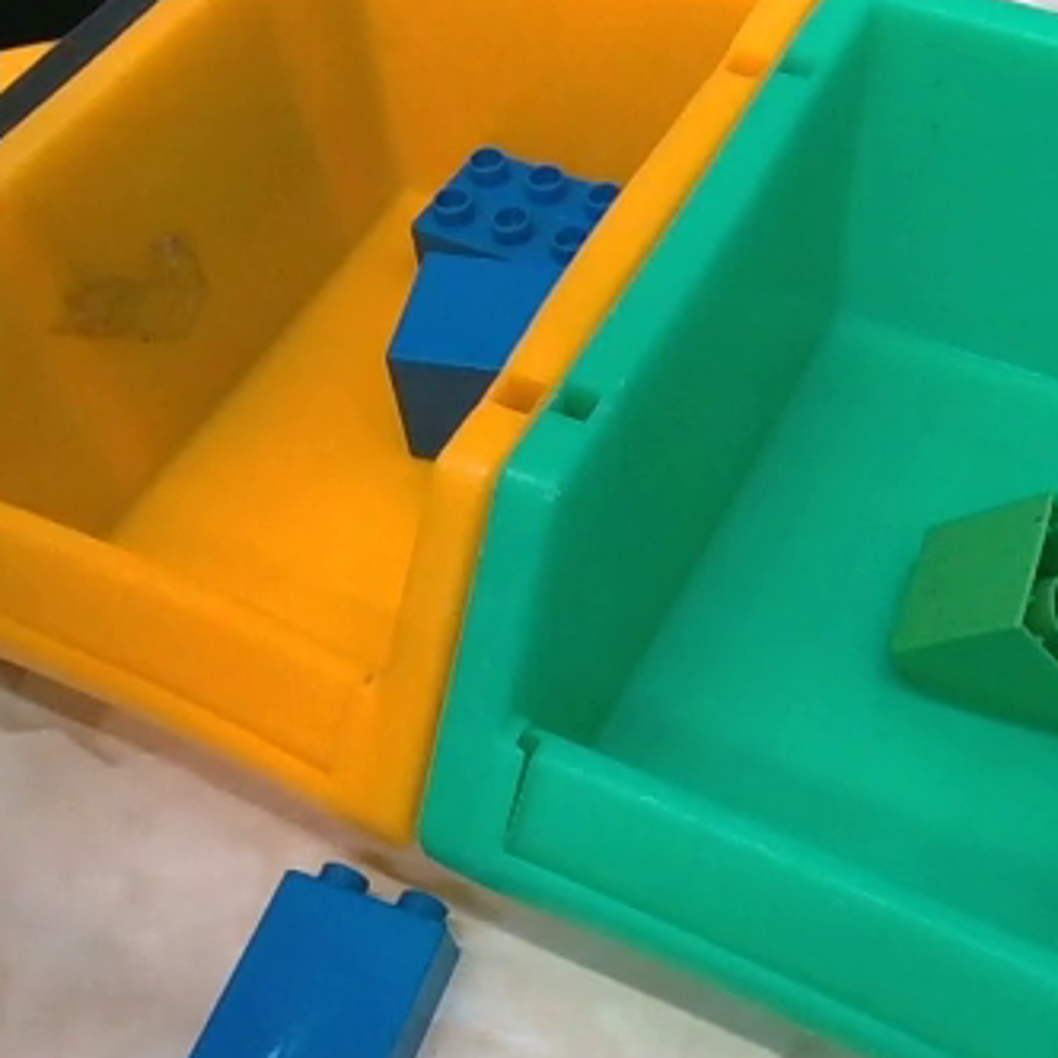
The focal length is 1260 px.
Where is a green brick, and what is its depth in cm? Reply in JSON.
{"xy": [1014, 613], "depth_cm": 21.9}
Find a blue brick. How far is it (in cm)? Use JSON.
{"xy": [320, 1018], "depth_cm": 20.9}
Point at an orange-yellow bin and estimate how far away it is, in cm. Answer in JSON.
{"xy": [151, 485], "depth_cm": 28.1}
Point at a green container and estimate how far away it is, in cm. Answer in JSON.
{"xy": [1008, 253], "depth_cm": 26.1}
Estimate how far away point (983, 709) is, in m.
0.242
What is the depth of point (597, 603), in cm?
21.1
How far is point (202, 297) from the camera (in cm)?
27.4
